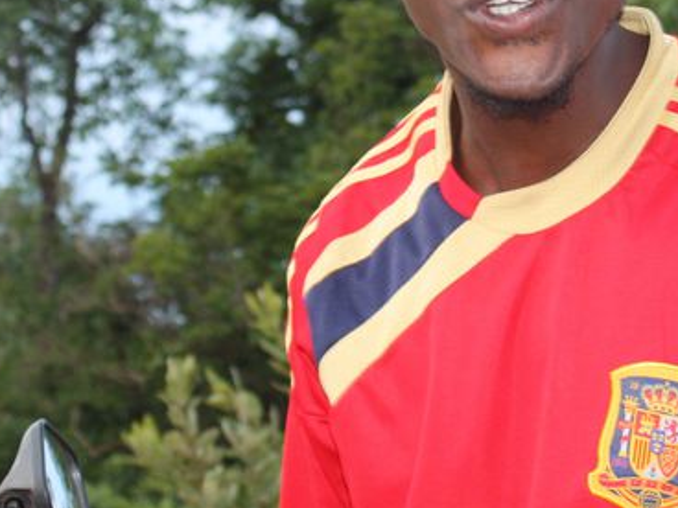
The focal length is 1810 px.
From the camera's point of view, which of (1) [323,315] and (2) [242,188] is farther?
(2) [242,188]

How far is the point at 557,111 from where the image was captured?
227cm

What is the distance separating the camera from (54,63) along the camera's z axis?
959 inches

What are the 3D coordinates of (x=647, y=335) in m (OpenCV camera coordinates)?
(0.36, 0.09, 2.08)

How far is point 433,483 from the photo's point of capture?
223 centimetres

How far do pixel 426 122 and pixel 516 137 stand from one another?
25cm

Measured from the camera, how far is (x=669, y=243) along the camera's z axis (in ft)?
6.88

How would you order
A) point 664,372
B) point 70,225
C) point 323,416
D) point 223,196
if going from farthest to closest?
point 70,225, point 223,196, point 323,416, point 664,372

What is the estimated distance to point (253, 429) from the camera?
7.35m

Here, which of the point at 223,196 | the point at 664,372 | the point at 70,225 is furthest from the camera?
the point at 70,225

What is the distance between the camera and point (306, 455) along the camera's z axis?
97.5 inches

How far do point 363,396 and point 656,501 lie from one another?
45 cm

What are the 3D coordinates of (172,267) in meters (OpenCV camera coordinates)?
(-1.51, 0.12, 16.68)

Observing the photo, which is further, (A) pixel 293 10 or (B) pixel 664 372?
(A) pixel 293 10

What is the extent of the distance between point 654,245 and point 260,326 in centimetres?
507

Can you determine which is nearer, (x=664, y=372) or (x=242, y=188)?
(x=664, y=372)

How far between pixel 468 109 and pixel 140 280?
17832mm

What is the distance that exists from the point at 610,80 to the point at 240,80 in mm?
21665

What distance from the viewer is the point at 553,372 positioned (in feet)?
6.99

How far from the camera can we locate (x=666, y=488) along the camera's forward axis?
2057mm

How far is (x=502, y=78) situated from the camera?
224 cm

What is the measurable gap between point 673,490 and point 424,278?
0.44 meters

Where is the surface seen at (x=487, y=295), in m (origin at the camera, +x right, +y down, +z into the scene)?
(0.18, 0.05, 2.23)
